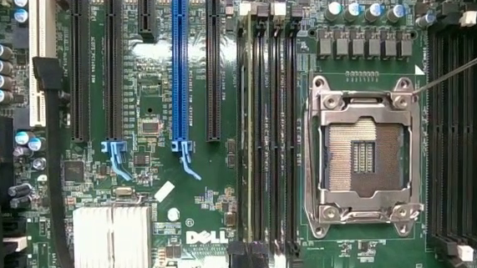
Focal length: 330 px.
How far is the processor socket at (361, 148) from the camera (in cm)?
20.9
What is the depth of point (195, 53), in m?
0.205
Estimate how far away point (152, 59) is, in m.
0.204
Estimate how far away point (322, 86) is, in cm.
20.8
